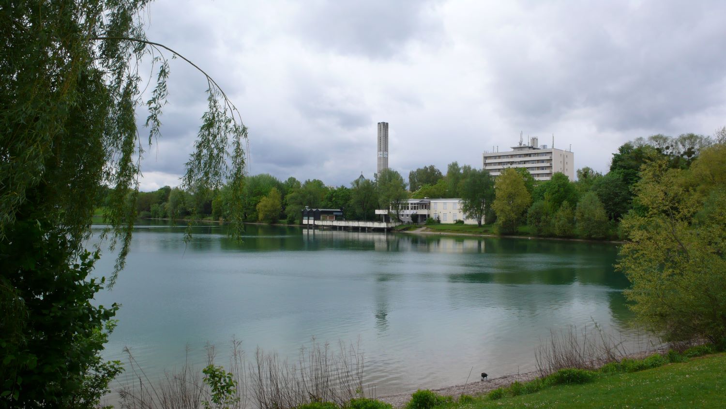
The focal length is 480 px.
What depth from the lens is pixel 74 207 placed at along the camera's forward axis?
6.56 metres

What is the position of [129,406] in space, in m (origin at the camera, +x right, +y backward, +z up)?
(-4.51, -9.22, -3.91)

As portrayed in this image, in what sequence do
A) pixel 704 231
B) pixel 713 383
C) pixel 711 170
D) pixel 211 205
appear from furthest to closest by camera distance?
1. pixel 711 170
2. pixel 704 231
3. pixel 211 205
4. pixel 713 383

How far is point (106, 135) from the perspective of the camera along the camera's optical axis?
7.05m

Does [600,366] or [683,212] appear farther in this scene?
[683,212]

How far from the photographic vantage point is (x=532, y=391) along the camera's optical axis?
975 centimetres

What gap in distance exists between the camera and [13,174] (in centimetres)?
504

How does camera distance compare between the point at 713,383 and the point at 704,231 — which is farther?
the point at 704,231

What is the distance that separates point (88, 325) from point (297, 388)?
5.33 meters

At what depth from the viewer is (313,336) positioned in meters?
16.9

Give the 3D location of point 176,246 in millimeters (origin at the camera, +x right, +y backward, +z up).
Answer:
(-18205, -46656, -4143)

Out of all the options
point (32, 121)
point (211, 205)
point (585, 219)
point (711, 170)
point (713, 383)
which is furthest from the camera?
point (585, 219)

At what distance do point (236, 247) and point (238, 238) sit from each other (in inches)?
1632

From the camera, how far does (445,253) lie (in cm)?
4719

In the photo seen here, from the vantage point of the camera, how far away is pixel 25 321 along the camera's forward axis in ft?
18.3

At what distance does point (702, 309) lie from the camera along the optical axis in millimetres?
12992

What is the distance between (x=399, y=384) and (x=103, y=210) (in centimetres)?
821

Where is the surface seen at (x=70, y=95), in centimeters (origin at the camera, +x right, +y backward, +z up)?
(-345, -563, 129)

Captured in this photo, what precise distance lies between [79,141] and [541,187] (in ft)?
236

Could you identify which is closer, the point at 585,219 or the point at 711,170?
the point at 711,170

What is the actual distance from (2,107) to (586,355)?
14871 millimetres

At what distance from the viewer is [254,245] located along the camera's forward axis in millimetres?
51281

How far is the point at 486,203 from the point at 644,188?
56313 millimetres
